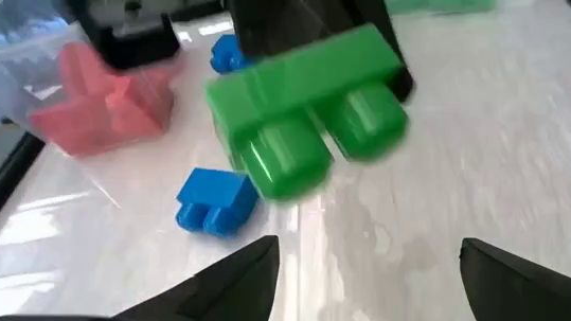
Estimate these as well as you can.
Measured horizontally, which is nearer the left border of the photo: the blue block at 217,196 or the small green studded plastic brick at 315,88?
the blue block
If you reflected this image in a mirror held along its bottom edge, would the reflection show the blue block at 217,196 to the right or left of the small green studded plastic brick at 315,88?
left
For a time-of-flight sensor at the lens, would the blue block at 217,196 or the small green studded plastic brick at 315,88 return its echo later? Answer the small green studded plastic brick at 315,88 or the blue block at 217,196.
the blue block
